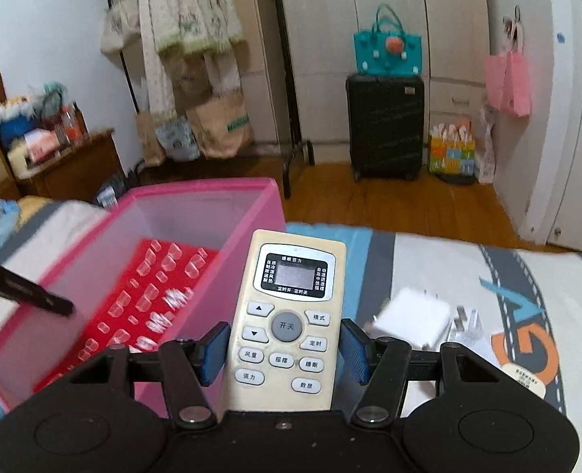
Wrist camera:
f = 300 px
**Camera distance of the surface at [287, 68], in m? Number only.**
1.39

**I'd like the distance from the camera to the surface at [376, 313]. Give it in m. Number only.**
0.30

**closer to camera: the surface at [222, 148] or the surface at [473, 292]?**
surface at [473, 292]

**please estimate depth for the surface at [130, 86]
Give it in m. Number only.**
1.53

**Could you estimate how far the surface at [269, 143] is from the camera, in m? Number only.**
1.74

